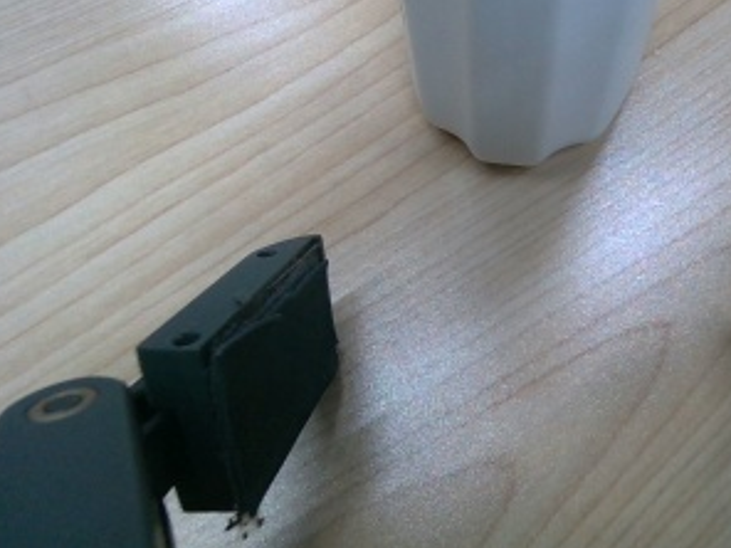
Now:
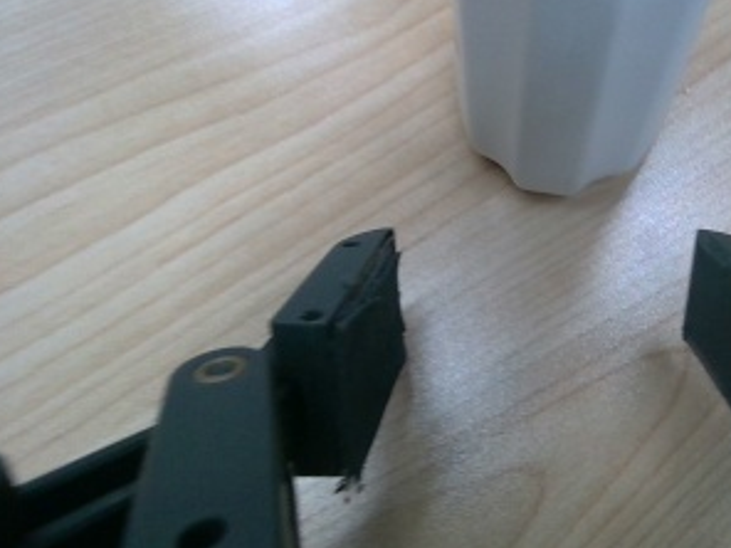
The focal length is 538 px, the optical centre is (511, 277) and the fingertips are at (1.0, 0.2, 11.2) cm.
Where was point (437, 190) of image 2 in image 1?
[391, 167]
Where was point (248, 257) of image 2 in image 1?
[185, 247]
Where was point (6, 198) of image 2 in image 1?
out of view
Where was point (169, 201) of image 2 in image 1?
[97, 190]
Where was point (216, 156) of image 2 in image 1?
[148, 142]
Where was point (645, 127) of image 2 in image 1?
[607, 99]
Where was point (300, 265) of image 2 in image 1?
[242, 253]
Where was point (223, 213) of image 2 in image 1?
[157, 201]
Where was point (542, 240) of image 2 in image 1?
[505, 214]
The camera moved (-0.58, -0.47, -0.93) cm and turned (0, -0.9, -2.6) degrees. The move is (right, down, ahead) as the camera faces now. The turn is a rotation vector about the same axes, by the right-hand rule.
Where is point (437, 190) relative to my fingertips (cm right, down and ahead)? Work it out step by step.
Same point in image 1: (391, 167)
Lens distortion: small
Corrected for the turn = (391, 167) rotated by (0, 0.9, 2.6) degrees = (405, 162)
Disparity in x = 405 - 437 = -32 px
Pixels from centre = 405 - 511 = -106 px
Depth = (focal length × move right - pixels from centre × move ahead) / disparity = (538 × (-0.58) - (-106) × (-0.93)) / (-32) = (-312.04 - 98.58) / (-32) = -410.62 / (-32) = 12.8 cm
Right of the camera = (x - centre x) × depth / focal length = (437 - 511) × 12.8 / 538 = -1.8 cm
Down from the camera = (y - centre y) × depth / focal length = (190 - 277) × 12.8 / 538 = -2.1 cm
From the fingertips = (right, down, depth) - fingertips = (-1.8, -2.1, 12.8) - (1.0, 0.2, 11.2) = (-2.8, -2.3, 1.6) cm
Between the fingers? no
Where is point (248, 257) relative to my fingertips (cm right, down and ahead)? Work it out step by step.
Same point in image 1: (185, 247)
Lens distortion: small
Corrected for the turn = (185, 247) rotated by (0, 0.9, 2.6) degrees = (198, 233)
Disparity in x = 198 - 248 = -50 px
Pixels from centre = 198 - 511 = -313 px
Depth = (focal length × move right - pixels from centre × move ahead) / disparity = (538 × (-0.58) - (-313) × (-0.93)) / (-50) = (-312.04 - 291.09) / (-50) = -603.13 / (-50) = 12.1 cm
Right of the camera = (x - centre x) × depth / focal length = (248 - 511) × 12.1 / 538 = -5.9 cm
Down from the camera = (y - centre y) × depth / focal length = (257 - 277) × 12.1 / 538 = -0.4 cm
From the fingertips = (right, down, depth) - fingertips = (-5.9, -0.4, 12.1) - (1.0, 0.2, 11.2) = (-6.9, -0.6, 0.9) cm
Between the fingers? no
